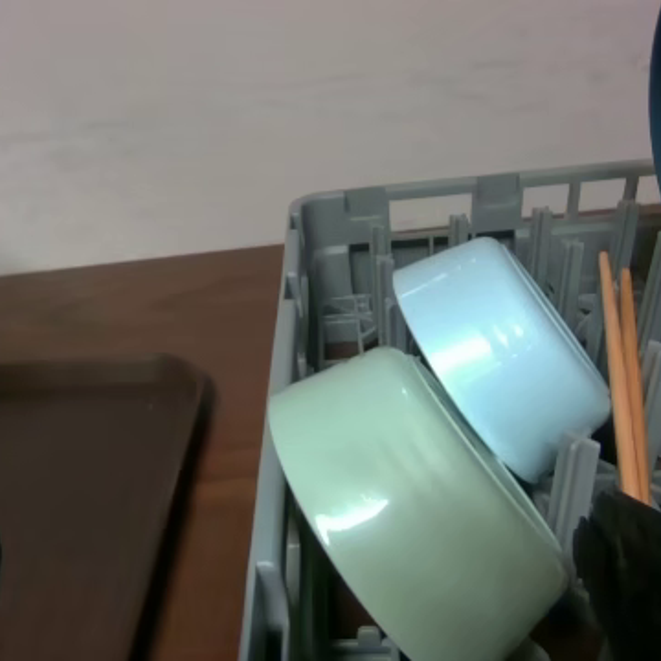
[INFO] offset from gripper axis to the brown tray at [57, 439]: left by 14.5 cm, down by 15.6 cm
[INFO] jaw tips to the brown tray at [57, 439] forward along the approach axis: 24.8 cm
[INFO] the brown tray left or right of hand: left
